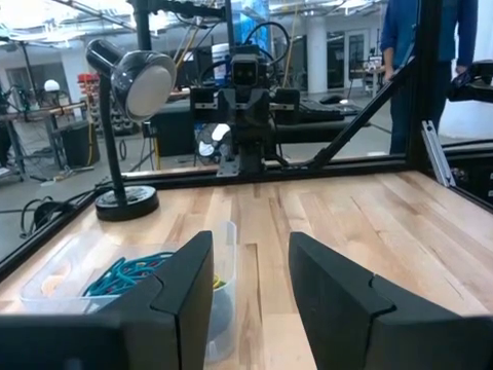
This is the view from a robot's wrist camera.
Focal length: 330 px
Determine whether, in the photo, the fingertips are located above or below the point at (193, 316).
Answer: Above
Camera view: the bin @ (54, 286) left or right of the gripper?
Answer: Left
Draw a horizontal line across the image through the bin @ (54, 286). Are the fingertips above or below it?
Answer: Above
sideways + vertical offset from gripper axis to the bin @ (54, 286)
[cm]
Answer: 20.1 cm left; 17.9 cm down
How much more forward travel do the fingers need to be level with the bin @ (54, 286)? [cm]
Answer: ~21.9 cm
